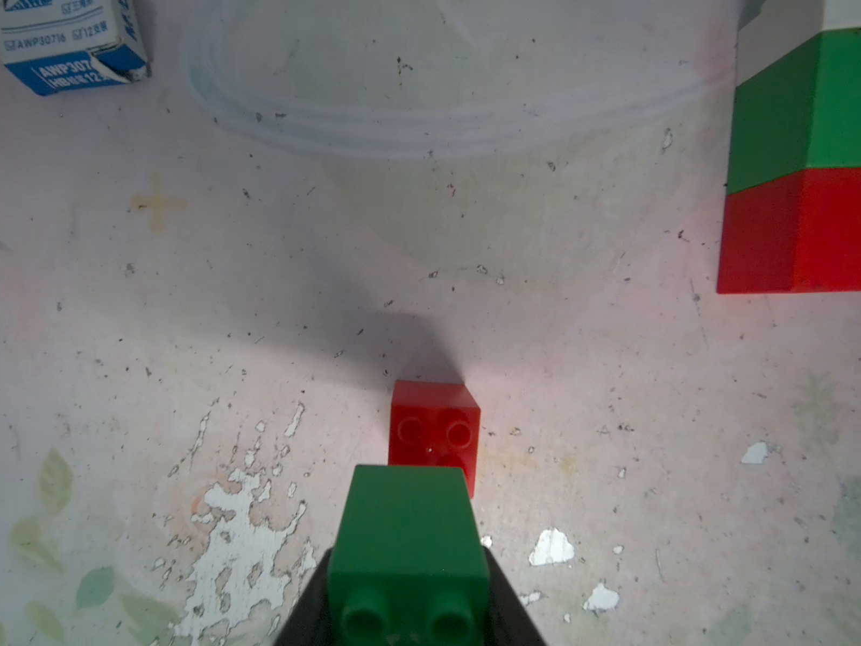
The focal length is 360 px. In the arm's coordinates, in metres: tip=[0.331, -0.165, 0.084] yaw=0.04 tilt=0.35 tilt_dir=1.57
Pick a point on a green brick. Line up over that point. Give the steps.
Green brick: at (407, 537)
Going straight down, the gripper lands at: (406, 551)
Error right in the picture ≈ 0.000 m
Error up in the picture ≈ 0.015 m
Picture right, in the arm's axes = (cos(yaw), sin(yaw)) = (cos(0.04), sin(0.04)) = (0.999, 0.040)
Picture up, in the arm's axes = (-sin(yaw), cos(yaw)) = (-0.040, 0.999)
Move = error right × picture right + error up × picture up = 0.000 × (0.999, 0.040) + 0.015 × (-0.040, 0.999) = (-0.001, 0.015) m
Target = tip + move = (0.331, -0.165) + (-0.001, 0.015) = (0.330, -0.150) m
Distance to move = √((-0.001)² + 0.015²) = 0.015 m
Already lined up (within 0.02 m)? 0.015 < 0.02, so yes
